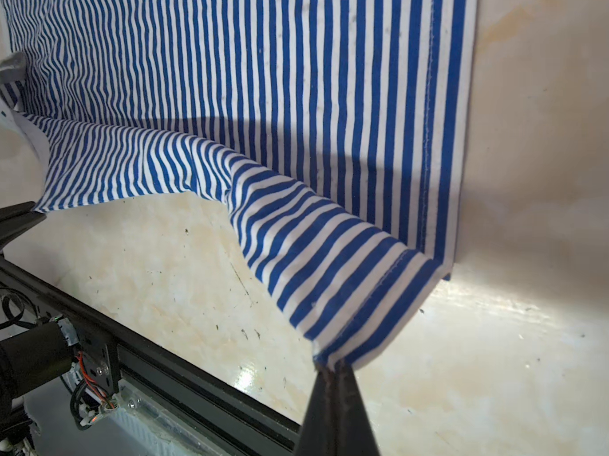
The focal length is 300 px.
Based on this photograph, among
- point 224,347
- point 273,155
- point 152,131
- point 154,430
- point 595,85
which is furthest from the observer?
point 154,430

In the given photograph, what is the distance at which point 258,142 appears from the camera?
18.9cm

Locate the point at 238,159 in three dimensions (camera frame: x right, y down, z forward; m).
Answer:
(-0.038, -0.039, 0.183)

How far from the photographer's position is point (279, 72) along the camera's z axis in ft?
0.561

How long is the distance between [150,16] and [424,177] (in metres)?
0.227

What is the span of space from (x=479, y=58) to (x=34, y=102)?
46.2 centimetres

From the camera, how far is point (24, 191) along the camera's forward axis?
17.63 inches

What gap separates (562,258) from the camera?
0.112 m

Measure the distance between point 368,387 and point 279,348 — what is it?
2.69 inches

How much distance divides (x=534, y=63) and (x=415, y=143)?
2.09 inches

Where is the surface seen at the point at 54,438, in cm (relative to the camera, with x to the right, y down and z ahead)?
(-42.5, 34.0, 58.2)

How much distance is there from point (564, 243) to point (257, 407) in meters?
0.235

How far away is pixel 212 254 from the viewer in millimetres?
242

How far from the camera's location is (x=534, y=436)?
0.437 ft

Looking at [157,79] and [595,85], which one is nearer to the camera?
[595,85]

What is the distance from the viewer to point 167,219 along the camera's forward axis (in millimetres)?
267

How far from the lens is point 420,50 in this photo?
0.125m

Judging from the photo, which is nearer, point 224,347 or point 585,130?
point 585,130

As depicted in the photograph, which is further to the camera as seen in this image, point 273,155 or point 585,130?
point 273,155

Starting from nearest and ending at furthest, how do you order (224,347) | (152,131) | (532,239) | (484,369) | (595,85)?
(595,85)
(532,239)
(484,369)
(152,131)
(224,347)

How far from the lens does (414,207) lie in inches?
5.58

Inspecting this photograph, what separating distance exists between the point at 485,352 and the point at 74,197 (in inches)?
13.00

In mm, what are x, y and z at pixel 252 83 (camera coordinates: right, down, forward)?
(-31, -83, 183)
